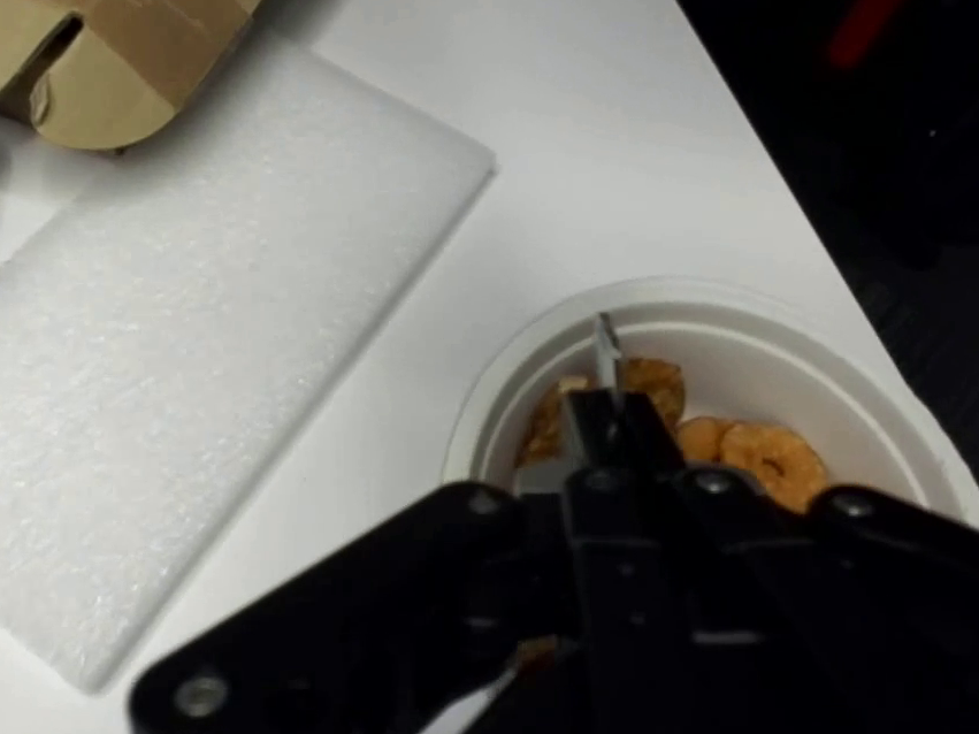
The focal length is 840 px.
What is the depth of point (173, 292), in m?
0.291
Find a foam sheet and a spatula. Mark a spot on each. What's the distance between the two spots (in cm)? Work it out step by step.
Foam sheet: at (190, 359), depth ≈ 28.2 cm
Spatula: at (607, 350), depth ≈ 22.0 cm
Gap in the image plane ≈ 12.8 cm
Depth gap = 28.2 - 22.0 = 6.2 cm
Distance = sqrt(gap in the image plane^2 + depth gap^2) = sqrt(12.8^2 + 6.2^2) = 14.2 cm
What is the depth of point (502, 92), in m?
0.370
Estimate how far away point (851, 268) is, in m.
1.402
